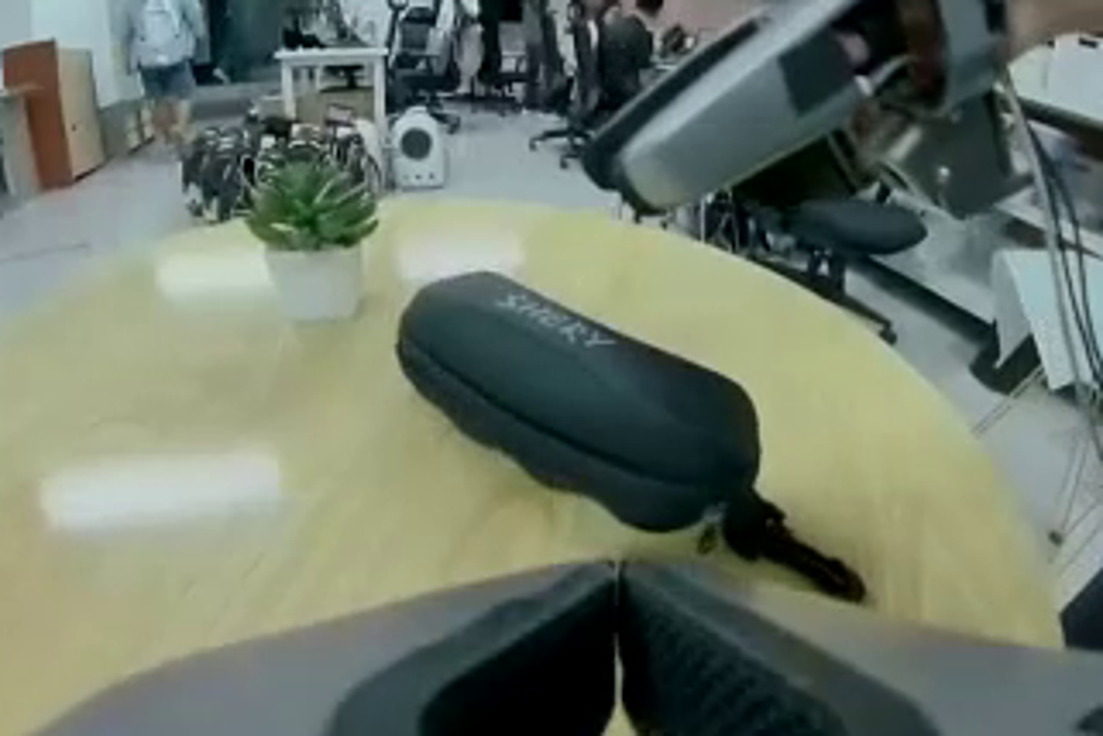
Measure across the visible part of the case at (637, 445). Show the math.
Real size ≈ 5.6 cm
Edges: (608, 510), (677, 356)
Apparent size = √((677 - 608)² + (510 - 356)²) = 169 px
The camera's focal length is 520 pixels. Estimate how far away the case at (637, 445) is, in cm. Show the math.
Distance from the camera = focal length · real size / apparent size = 520 · 5.6 / 169 = 17.2 cm
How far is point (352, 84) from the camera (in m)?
2.873
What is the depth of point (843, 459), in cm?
22.5
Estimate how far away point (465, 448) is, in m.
0.206
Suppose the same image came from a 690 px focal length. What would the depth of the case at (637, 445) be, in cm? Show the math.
Distance from the camera = focal length · real size / apparent size = 690 · 5.6 / 169 = 22.9 cm
